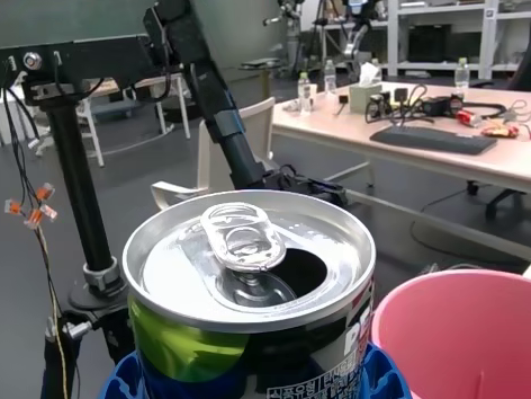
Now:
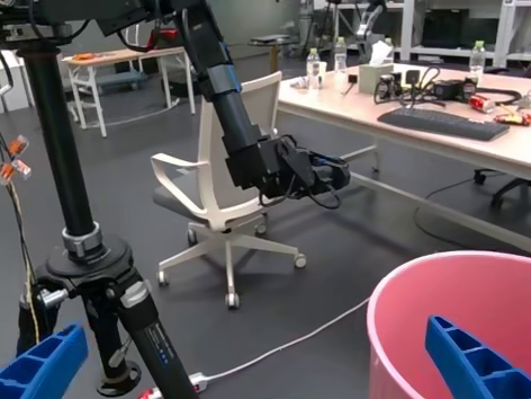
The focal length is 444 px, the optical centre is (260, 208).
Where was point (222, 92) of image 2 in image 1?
[228, 135]
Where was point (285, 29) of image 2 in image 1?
[274, 52]
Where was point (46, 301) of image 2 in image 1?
[72, 333]
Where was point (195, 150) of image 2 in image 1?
[194, 176]
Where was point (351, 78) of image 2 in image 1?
[342, 98]
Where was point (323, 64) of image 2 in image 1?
[314, 87]
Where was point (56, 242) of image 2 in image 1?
[59, 273]
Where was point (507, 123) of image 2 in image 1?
[495, 136]
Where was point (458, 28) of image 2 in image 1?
[442, 43]
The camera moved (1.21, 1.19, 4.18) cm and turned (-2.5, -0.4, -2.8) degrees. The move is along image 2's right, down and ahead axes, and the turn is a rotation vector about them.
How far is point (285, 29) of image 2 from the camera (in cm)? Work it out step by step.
Match in image 1: (274, 52)
Lens distortion: small
Without the rotation = (274, 52) rotated by (2.5, 0.4, 2.8) degrees = (286, 31)
Disparity in y = 31 - 29 = 2 px, too small to triangulate
Depth by eye: about 764.1 cm
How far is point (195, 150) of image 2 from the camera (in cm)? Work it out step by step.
Match in image 1: (194, 176)
Lens distortion: small
Without the rotation = (194, 176) rotated by (2.5, 0.4, 2.8) degrees = (199, 153)
Disparity in x = 199 - 195 = 4 px, too small to triangulate
Depth by eye: about 385.7 cm
